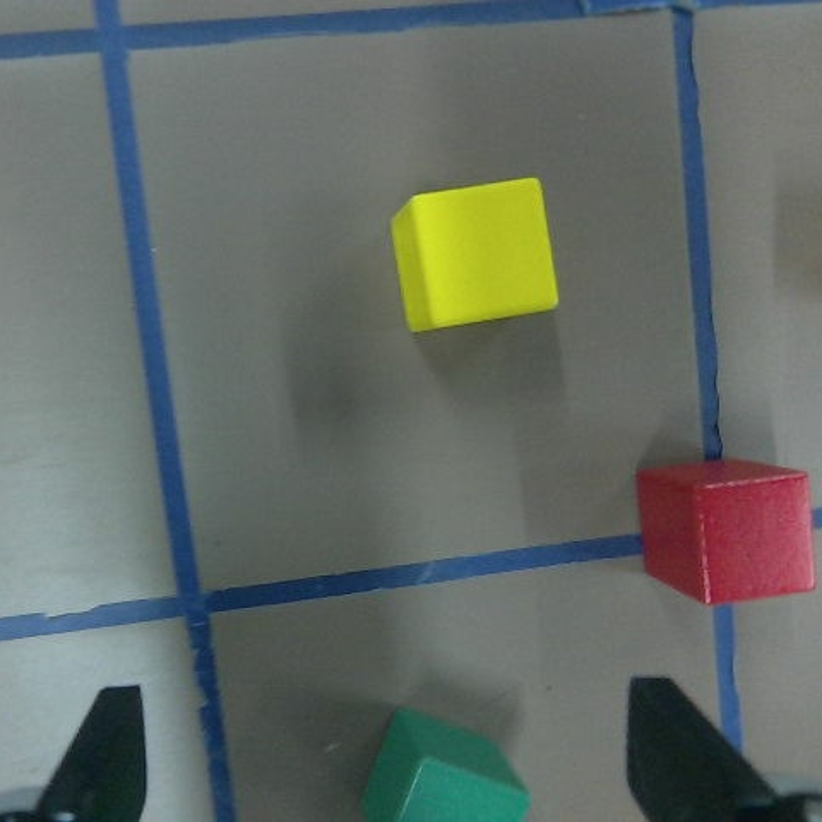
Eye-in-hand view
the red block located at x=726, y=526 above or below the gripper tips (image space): above
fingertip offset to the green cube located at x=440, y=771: 34 millimetres to the right / 97 millimetres down / 138 millimetres forward
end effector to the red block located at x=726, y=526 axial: 157 millimetres
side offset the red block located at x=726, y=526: 149 millimetres to the right
